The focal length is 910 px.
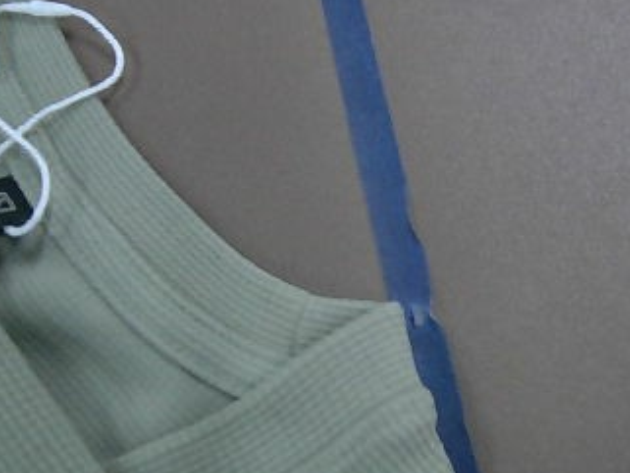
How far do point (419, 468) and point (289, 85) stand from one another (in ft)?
0.314

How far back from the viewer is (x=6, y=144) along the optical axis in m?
0.218

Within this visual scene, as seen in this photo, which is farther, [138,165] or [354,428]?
[138,165]

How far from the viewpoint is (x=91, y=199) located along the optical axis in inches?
8.35

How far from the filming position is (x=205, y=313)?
0.196 metres

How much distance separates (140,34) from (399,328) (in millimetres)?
103

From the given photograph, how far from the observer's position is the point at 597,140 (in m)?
0.199

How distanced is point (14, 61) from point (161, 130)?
0.145 feet

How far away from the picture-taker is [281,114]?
215 mm

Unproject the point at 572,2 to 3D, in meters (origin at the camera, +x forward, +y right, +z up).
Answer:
(0.215, 0.062, 0.056)

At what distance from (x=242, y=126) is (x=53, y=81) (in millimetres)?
49

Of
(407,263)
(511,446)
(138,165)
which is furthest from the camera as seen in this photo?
(138,165)

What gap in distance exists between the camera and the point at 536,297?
0.609 feet

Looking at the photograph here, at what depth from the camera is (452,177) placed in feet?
0.658

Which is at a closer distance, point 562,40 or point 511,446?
point 511,446

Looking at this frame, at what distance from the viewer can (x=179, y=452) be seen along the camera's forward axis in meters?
0.184

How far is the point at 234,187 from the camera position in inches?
8.22

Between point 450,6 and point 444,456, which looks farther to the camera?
point 450,6

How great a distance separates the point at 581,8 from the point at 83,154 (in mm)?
123

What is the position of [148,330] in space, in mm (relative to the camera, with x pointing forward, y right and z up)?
(197, -35, -20)

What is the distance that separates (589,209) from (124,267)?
0.335ft

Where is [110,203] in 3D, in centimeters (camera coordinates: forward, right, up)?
(21.1, -4.6, 0.7)

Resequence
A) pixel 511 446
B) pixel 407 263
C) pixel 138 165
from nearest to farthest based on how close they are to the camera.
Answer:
pixel 511 446 → pixel 407 263 → pixel 138 165
